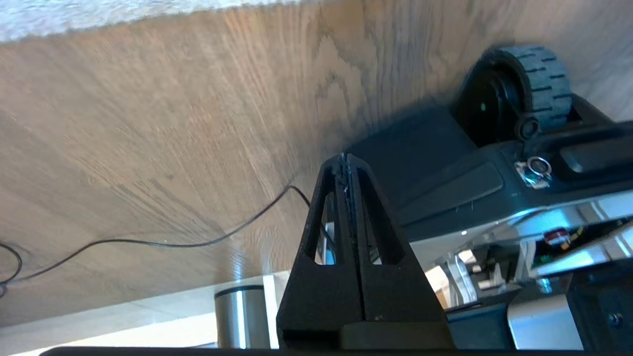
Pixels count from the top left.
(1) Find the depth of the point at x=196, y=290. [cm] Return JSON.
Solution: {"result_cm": 113.2}
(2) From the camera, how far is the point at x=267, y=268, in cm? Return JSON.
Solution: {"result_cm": 106.8}
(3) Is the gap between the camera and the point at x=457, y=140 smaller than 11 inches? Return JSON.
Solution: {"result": false}
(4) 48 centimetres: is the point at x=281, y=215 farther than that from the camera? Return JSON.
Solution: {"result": true}
